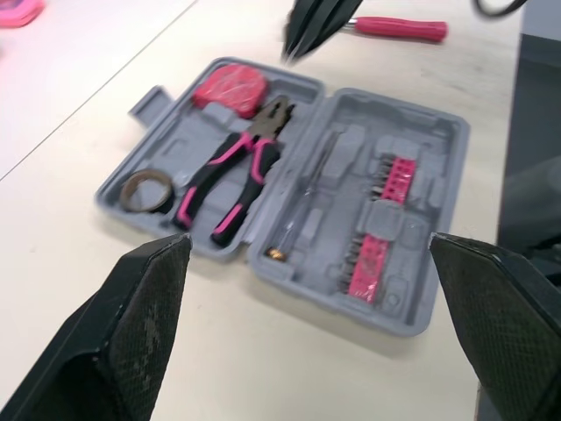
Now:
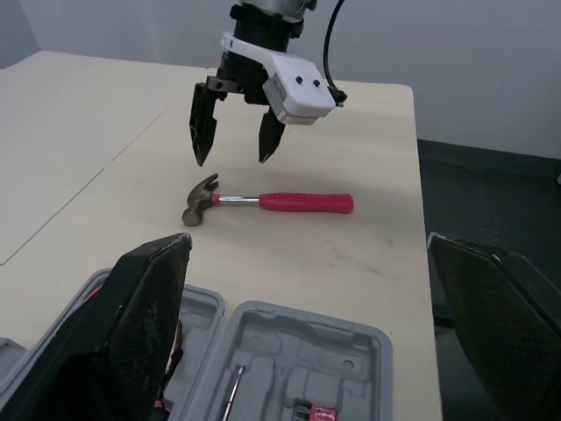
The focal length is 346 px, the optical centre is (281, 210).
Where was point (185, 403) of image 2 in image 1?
[294, 145]
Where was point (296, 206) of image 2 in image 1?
[391, 30]
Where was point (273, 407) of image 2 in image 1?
[364, 157]
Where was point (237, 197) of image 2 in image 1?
hidden
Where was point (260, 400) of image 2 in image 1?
[354, 150]
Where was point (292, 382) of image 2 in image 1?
[380, 142]
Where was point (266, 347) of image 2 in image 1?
[358, 123]
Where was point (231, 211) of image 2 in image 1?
hidden
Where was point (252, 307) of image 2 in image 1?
[350, 92]
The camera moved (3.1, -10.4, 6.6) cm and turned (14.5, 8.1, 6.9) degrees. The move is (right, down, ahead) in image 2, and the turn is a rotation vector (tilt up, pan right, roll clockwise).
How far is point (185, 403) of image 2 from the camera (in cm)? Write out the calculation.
Same point in image 1: (294, 145)
Lens distortion: small
Without the rotation = (294, 145) rotated by (-14.5, -8.1, -6.9) degrees = (242, 235)
Shift in y = 235 - 403 = -168 px
Pixels from centre = 235 - 210 = 25 px
Depth = (focal length × move down - pixels from centre × move ahead) / shift = (346 × (-10.4) - 25 × 6.6) / (-168) = (-3598.4 - 165) / (-168) = -3763.4 / (-168) = 22.4 cm
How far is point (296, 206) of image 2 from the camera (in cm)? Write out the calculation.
Same point in image 1: (391, 30)
Lens distortion: small
Without the rotation = (391, 30) rotated by (-14.5, -8.1, -6.9) degrees = (317, 126)
Shift in y = 126 - 206 = -80 px
Pixels from centre = 126 - 210 = -84 px
Depth = (focal length × move down - pixels from centre × move ahead) / shift = (346 × (-10.4) - (-84) × 6.6) / (-80) = (-3598.4 - (-554.4)) / (-80) = -3044 / (-80) = 38.0 cm
